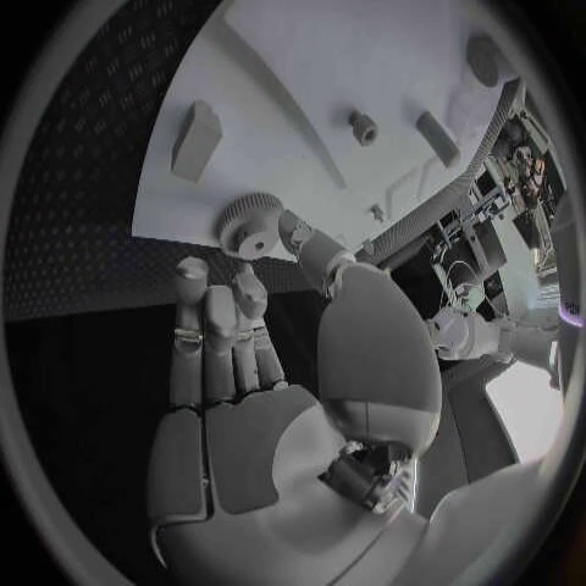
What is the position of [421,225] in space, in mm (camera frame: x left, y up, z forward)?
(-464, 185, 443)

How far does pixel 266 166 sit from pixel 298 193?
1.65 inches

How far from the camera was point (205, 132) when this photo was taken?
1.70 inches

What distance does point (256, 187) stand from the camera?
11.0 cm

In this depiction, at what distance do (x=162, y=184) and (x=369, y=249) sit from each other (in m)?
0.34

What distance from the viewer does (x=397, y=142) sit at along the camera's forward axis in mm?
97

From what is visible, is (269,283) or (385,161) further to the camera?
(269,283)

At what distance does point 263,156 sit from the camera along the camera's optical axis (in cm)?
9.0

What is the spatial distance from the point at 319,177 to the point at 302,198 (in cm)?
2.3

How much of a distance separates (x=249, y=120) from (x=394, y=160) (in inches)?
5.46

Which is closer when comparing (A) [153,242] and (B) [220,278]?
(A) [153,242]

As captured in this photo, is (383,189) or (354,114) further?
(383,189)

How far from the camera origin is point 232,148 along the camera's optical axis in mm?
76

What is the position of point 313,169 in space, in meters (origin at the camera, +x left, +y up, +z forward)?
(-0.019, 0.076, 0.114)

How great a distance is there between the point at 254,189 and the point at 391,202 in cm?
19.7

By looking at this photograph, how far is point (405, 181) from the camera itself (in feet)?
0.53

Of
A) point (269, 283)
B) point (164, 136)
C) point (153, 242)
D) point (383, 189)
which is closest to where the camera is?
point (164, 136)

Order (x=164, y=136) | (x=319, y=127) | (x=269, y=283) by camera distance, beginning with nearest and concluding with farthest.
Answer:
(x=164, y=136) → (x=319, y=127) → (x=269, y=283)

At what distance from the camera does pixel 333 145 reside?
8.6cm

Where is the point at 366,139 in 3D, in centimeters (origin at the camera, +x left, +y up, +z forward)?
(-4.4, 6.9, 7.1)

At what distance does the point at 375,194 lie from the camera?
177 millimetres

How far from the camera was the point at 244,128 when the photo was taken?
0.228ft

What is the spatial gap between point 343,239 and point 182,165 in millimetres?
234
